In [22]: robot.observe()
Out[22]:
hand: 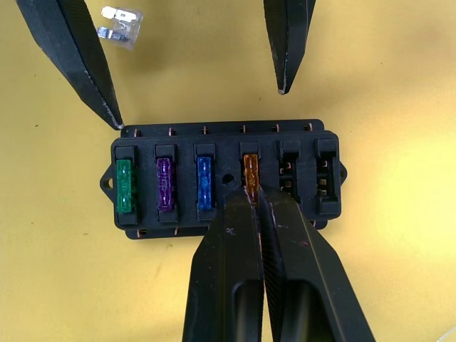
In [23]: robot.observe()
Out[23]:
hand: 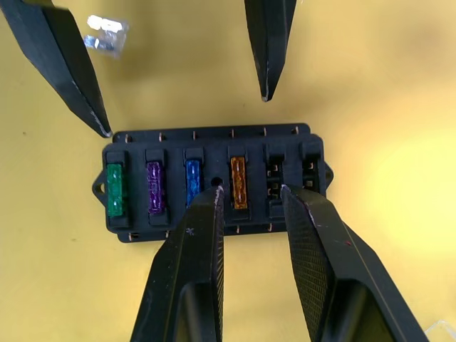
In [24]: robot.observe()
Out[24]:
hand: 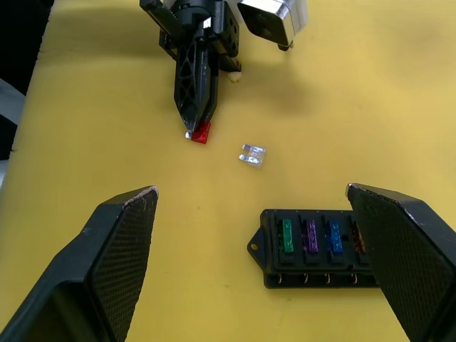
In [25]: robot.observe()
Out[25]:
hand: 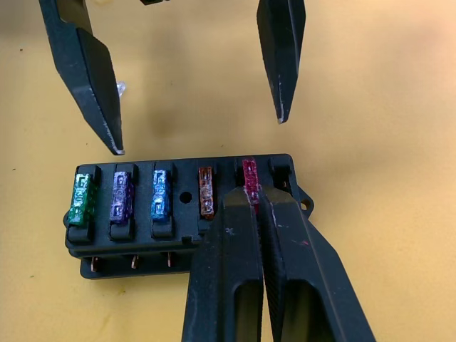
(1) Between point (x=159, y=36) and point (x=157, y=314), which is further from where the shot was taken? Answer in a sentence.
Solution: The more distant is point (x=159, y=36).
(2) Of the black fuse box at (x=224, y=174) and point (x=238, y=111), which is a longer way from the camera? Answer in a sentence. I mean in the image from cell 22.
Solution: Point (x=238, y=111) is further away.
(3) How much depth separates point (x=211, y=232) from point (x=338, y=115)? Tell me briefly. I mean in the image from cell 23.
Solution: Roughly 7.4 cm.
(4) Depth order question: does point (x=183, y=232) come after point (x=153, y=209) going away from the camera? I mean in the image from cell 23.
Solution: nope
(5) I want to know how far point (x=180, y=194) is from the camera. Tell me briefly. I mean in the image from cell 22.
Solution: Roughly 11.1 cm.
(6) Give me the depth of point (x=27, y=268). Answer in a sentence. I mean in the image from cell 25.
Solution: It's 11.9 cm away.
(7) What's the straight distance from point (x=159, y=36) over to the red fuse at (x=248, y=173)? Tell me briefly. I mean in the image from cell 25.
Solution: 11.8 cm
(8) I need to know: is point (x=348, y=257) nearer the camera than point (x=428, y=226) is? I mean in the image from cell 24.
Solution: nope
